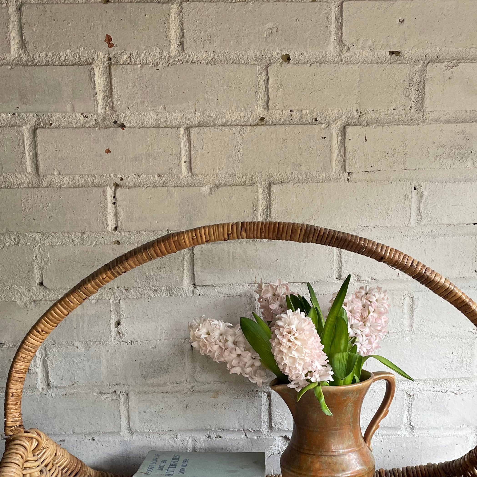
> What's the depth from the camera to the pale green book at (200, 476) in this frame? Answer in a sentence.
The distance between the lens and the pale green book at (200, 476) is 98.0 centimetres.
